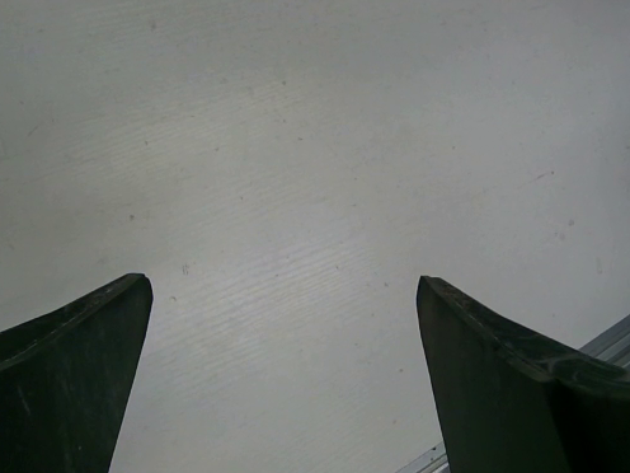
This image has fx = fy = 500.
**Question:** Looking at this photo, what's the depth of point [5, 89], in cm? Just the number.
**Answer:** 26.8

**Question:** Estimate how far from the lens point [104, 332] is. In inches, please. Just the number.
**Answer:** 4.6

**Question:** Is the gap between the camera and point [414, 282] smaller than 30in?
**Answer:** Yes.

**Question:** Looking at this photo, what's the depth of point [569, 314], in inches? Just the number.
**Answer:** 17.3

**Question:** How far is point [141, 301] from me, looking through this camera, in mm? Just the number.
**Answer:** 142

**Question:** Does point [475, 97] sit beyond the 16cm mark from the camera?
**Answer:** Yes.

